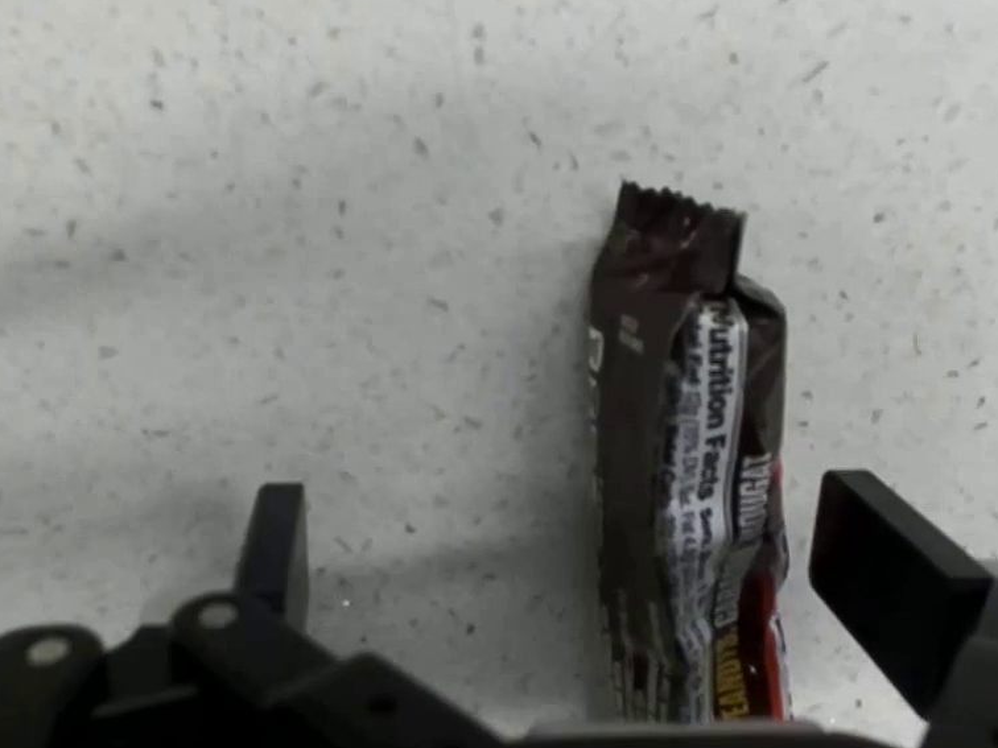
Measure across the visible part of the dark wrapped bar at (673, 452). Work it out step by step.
Real size ~ 2.8 cm
Edge pixels: (595, 452), (779, 453)
Size in pixels = sqrt((779 - 595)**2 + (453 - 452)**2) = 184 px
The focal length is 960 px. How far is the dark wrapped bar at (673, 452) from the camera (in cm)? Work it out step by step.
Depth = focal length * real size / size in pixels = 960 * 2.8 / 184 = 14.6 cm
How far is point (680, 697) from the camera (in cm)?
16.5
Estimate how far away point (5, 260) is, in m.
0.157
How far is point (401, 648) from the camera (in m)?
0.187
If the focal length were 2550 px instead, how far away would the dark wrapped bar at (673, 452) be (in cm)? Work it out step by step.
Depth = focal length * real size / size in pixels = 2550 * 2.8 / 184 = 38.8 cm
